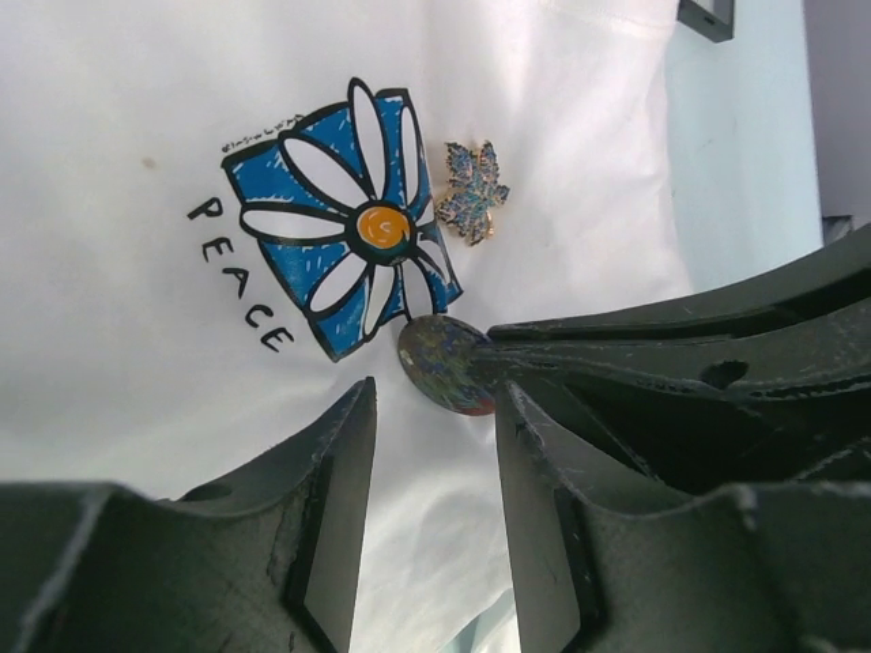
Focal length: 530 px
Question: How far and in which direction is the glittery maple-leaf pin from the gripper's fingertips? Give it as x, y, z in cm using camera axes x right, y up, z backward.
Answer: (1.4, 7.1, -5.3)

Question: Find the displacement vector from the gripper fingertips to the round dark brooch, in cm, with components along the camera axes, x right, y up, z backward.
Answer: (0.3, 0.7, -2.2)

